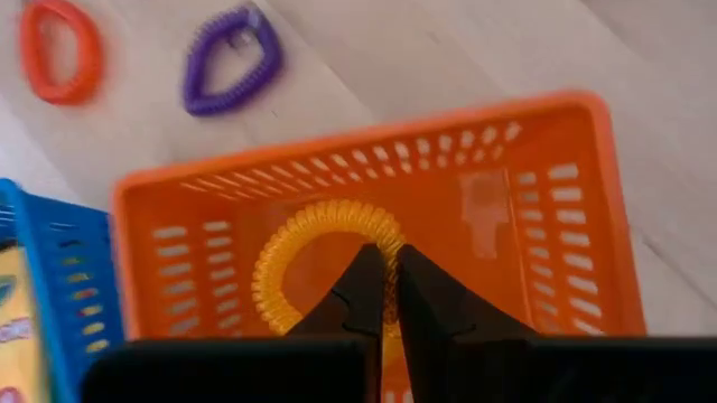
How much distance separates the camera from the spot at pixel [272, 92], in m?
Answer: 0.175 m
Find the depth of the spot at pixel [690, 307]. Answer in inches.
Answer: 5.8 in
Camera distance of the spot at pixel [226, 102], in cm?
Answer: 17.3 cm
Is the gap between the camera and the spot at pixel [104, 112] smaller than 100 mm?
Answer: no
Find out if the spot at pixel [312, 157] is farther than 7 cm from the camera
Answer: yes
